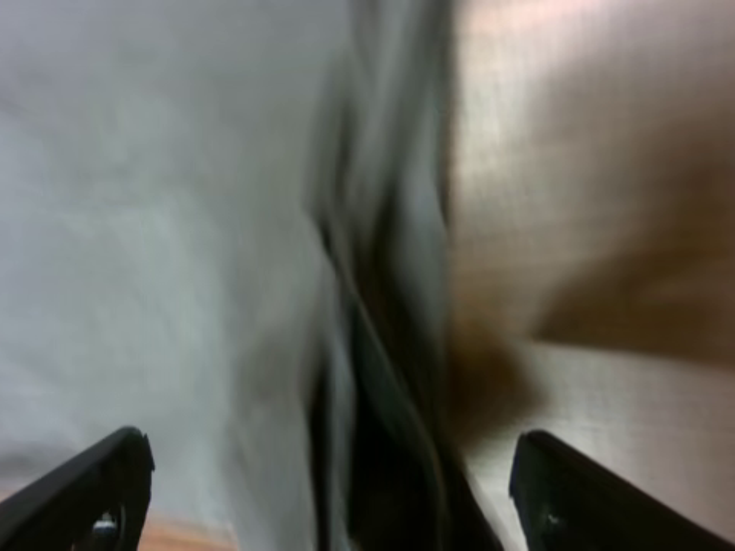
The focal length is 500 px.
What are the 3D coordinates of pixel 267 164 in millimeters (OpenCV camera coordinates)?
(-27, -30, 133)

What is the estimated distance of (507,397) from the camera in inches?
5.00

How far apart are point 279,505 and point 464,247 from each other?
0.109 meters

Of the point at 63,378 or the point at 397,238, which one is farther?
the point at 63,378

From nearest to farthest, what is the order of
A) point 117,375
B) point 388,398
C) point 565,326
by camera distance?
point 565,326
point 388,398
point 117,375

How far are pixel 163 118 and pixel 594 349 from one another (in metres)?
0.131

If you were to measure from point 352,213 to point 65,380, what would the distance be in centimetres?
15.7

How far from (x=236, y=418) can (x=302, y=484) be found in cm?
3.0

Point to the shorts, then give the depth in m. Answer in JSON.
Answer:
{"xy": [75, 199], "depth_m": 0.167}

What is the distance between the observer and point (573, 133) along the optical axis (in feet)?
0.342

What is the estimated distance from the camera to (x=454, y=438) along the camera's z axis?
0.448 feet

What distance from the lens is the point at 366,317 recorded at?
0.132 meters

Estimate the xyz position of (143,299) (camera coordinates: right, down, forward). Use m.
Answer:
(-0.078, 0.008, 0.167)

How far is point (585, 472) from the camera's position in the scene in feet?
0.247

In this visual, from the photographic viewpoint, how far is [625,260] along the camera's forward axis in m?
0.108

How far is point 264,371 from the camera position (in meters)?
0.152

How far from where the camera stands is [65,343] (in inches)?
7.62

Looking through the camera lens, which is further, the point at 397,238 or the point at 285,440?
the point at 285,440
